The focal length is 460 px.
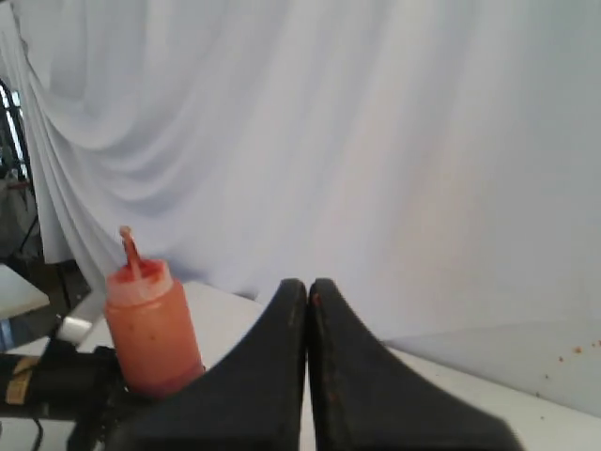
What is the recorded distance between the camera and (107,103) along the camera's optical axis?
1.261 meters

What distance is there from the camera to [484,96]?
1.707 ft

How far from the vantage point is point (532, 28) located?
0.463 meters

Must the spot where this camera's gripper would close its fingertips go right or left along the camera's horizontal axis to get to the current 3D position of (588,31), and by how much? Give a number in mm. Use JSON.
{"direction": "right", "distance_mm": 265}

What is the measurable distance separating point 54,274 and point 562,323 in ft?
9.066

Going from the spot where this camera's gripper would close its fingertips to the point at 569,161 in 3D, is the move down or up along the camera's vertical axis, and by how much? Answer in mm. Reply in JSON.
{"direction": "up", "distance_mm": 80}

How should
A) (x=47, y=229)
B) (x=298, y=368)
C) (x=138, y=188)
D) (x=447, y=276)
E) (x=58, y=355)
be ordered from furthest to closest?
(x=47, y=229)
(x=138, y=188)
(x=447, y=276)
(x=58, y=355)
(x=298, y=368)

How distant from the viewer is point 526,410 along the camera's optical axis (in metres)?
0.560

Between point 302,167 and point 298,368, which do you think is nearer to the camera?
point 298,368

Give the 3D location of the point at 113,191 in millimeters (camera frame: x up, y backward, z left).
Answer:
(49, -1405, 563)

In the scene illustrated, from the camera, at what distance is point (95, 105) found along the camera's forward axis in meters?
1.321

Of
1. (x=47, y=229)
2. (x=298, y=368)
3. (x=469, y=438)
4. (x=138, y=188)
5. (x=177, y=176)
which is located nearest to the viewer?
(x=469, y=438)

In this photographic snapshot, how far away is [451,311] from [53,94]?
144.9 centimetres

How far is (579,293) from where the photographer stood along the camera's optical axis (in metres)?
0.505

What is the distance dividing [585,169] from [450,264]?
0.207 m

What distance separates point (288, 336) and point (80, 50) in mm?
1433

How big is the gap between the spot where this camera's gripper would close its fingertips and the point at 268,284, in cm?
84.1

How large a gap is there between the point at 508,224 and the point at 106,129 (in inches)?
44.23

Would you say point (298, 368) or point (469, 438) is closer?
point (469, 438)

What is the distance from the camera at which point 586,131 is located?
454 millimetres

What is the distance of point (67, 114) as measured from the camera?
1.487 metres

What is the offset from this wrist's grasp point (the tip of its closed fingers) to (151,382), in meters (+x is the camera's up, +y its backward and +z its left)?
(-0.115, -0.275, 0.127)

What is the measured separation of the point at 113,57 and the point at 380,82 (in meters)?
0.819

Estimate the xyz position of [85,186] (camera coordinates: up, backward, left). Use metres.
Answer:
(0.070, -1.558, 0.715)

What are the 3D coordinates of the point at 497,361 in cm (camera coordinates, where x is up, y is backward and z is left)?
(-20.1, -60.9, -25.8)

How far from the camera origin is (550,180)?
1.609 ft

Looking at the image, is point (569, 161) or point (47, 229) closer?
point (569, 161)
